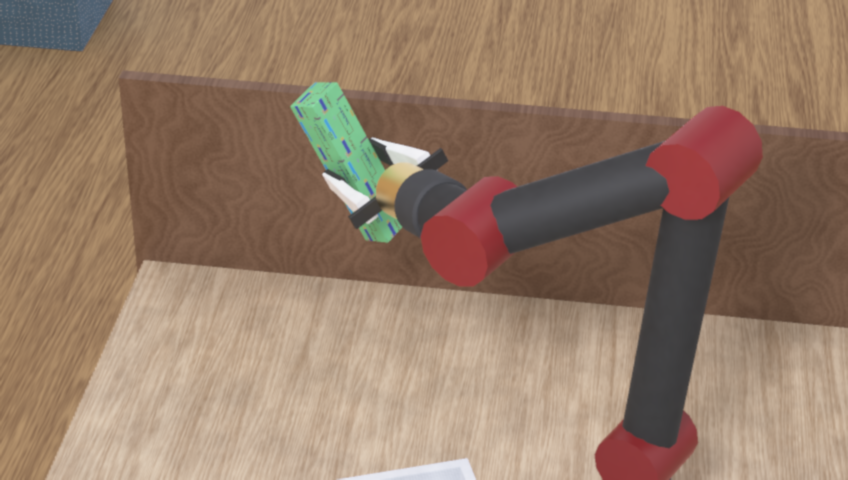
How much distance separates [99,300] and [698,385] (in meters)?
1.935

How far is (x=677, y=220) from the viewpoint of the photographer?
1668 millimetres

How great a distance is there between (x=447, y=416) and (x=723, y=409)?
13.52 inches

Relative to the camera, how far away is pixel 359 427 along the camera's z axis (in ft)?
7.051

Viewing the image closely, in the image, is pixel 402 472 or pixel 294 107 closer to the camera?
pixel 402 472

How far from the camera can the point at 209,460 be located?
2.097 metres

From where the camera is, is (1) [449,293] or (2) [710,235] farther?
(1) [449,293]

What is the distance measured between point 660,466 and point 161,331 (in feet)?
2.474

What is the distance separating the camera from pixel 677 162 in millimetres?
1619

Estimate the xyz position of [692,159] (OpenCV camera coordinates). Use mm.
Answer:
(245, -73, 1607)

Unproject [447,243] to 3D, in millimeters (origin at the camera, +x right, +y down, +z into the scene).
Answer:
(23, 3, 1694)

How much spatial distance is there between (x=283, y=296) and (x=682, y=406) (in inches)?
27.91

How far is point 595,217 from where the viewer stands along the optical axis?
166.6 cm

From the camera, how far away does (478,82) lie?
462.9 cm

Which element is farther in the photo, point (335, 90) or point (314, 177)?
point (314, 177)

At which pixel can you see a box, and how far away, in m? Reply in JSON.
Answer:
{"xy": [344, 148], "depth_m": 1.919}

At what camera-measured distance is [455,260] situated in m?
1.698

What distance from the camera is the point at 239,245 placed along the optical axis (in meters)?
2.382
